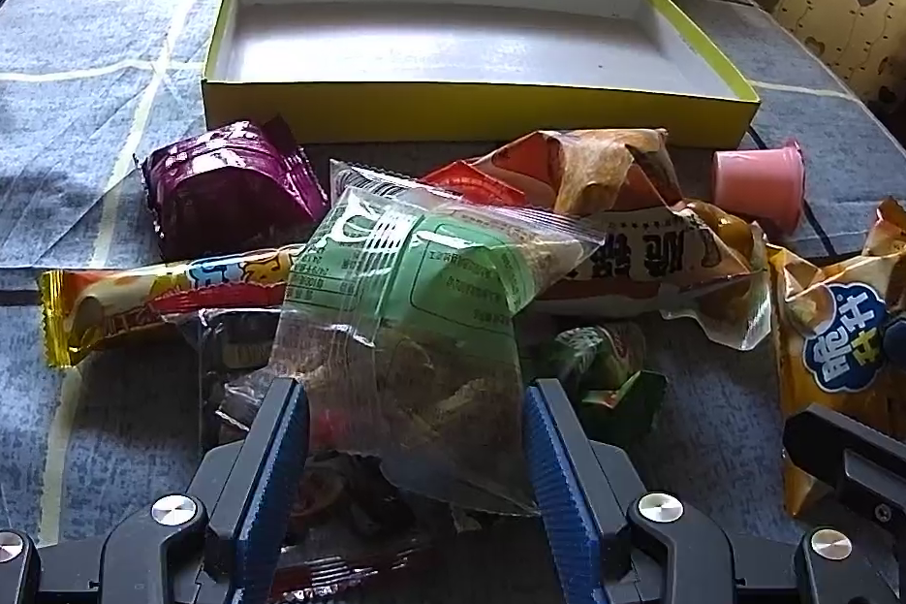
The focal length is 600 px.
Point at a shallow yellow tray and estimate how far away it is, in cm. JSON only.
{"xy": [473, 98], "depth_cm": 24.8}
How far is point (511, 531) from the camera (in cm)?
15.3
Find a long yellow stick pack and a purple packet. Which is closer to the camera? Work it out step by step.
Long yellow stick pack: pixel (143, 302), depth ≈ 16.8 cm
Purple packet: pixel (226, 185), depth ≈ 19.4 cm
Depths: 16.8 < 19.4
Answer: long yellow stick pack
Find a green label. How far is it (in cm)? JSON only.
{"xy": [415, 311], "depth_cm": 12.3}
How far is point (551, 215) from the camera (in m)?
0.175
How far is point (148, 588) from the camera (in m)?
0.060
